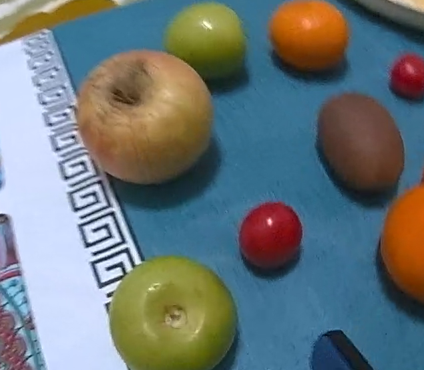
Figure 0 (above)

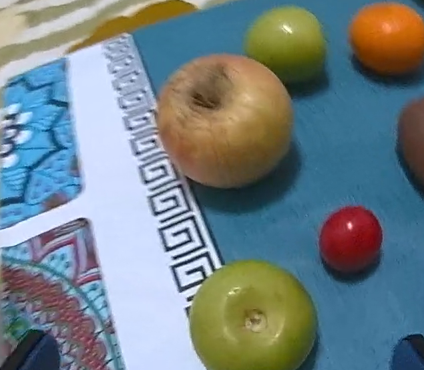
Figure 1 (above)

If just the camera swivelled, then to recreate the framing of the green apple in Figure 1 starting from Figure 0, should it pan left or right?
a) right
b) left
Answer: b
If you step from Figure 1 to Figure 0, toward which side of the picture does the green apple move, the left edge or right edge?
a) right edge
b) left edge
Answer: b
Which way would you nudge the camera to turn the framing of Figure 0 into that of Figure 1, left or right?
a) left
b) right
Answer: a
